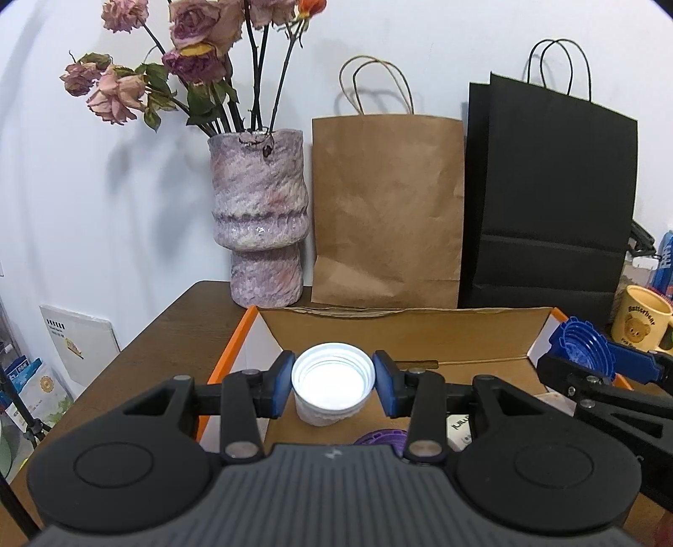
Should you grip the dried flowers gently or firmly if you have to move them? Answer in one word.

Gently

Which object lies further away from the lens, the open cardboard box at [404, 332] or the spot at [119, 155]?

the spot at [119, 155]

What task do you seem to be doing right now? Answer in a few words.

Moving a white-topped object at the box

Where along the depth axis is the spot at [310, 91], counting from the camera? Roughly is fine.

39 centimeters

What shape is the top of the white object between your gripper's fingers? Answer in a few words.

Round, like a disc

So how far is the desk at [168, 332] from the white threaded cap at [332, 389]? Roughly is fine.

32 centimeters

